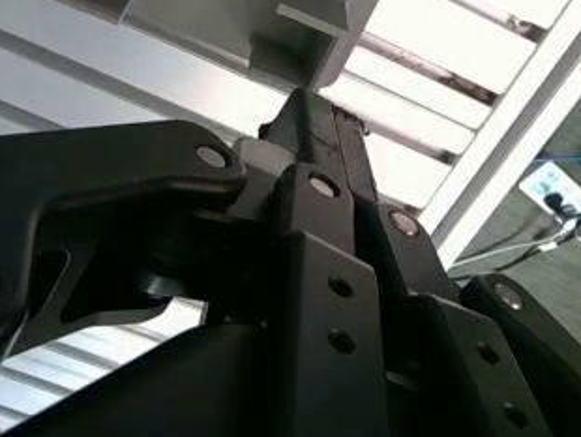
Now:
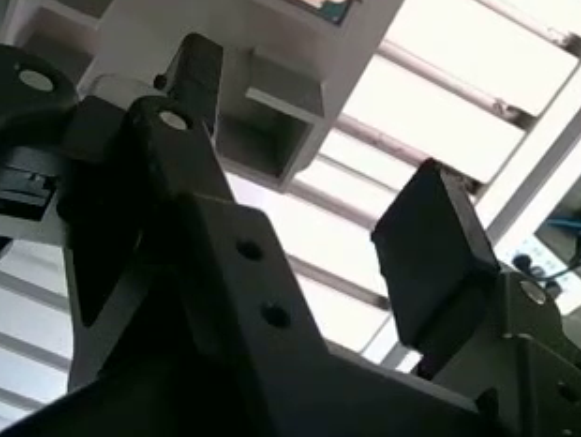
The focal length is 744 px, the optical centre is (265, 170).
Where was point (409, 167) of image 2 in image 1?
[428, 81]
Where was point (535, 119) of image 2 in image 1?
[545, 32]
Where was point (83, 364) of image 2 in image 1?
on the gripper
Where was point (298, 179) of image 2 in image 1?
[326, 94]
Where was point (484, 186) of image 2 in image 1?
[498, 98]
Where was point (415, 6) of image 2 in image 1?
out of view
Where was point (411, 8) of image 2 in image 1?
out of view
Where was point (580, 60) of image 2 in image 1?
out of view
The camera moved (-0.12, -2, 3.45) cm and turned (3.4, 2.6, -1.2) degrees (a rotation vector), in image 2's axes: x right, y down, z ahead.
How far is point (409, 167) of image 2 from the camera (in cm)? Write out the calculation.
Match in image 1: (428, 81)
Lens distortion: small
With the camera's turn undone = (428, 81) rotated by (-3.4, -2.6, 1.2) degrees = (394, 129)
Shift in y = 129 − 167 = -38 px
Pixels from centre = 129 − 170 = -41 px
Depth = (focal length × move down − pixels from centre × move ahead) ÷ shift = (744 × (-2) − (-41) × 3.45) ÷ (-38) = (-1488 − (-141.45)) ÷ (-38) = -1346.55 ÷ (-38) = 35.4 cm
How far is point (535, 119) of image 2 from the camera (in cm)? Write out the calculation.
Match in image 1: (545, 32)
Lens distortion: small
With the camera's turn undone = (545, 32) rotated by (-3.4, -2.6, 1.2) degrees = (507, 84)
Shift in y = 84 − 119 = -35 px
Pixels from centre = 84 − 170 = -86 px
Depth = (focal length × move down − pixels from centre × move ahead) ÷ shift = (744 × (-2) − (-86) × 3.45) ÷ (-35) = (-1488 − (-296.7)) ÷ (-35) = -1191.3 ÷ (-35) = 34.0 cm
